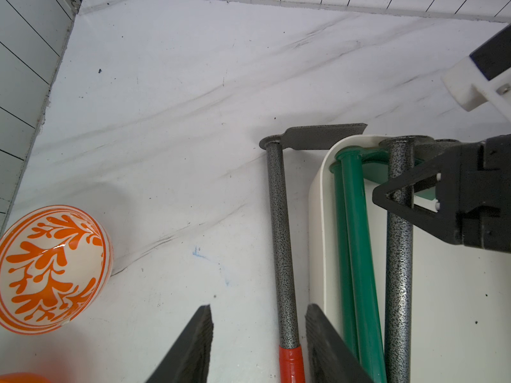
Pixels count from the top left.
Question: Pulling the patterned bowl @ (x=49, y=267) to centre it in the picture: is the leading edge its right or left side?
Answer: Right.

Question: Camera's-eye view: which sideways move, left or right, would carry the gripper clear of the red grip @ (x=290, y=356)?
Answer: Left.

